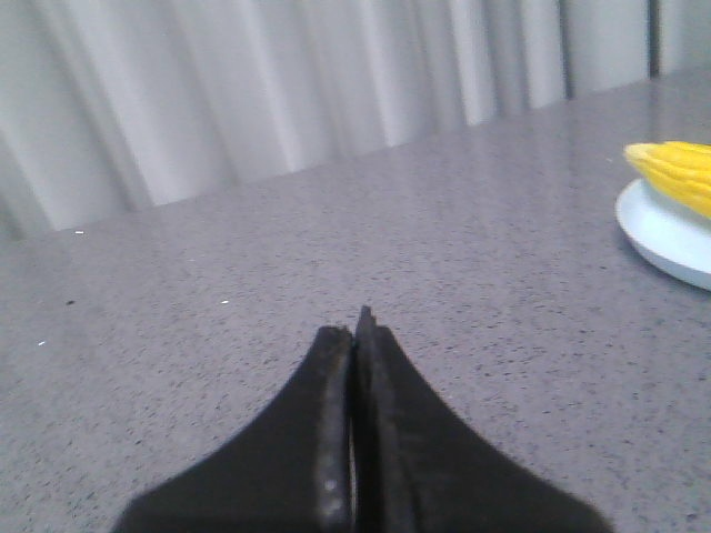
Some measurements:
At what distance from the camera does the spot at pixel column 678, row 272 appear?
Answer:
337 mm.
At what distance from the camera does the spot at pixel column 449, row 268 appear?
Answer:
417 mm.
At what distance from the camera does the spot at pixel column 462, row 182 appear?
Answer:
554 mm.
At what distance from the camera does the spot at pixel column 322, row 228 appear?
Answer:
529 mm.
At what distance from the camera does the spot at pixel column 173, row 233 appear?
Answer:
604 mm.
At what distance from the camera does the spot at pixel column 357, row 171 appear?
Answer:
649 mm.
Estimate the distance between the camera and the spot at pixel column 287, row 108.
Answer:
Its depth is about 665 mm.
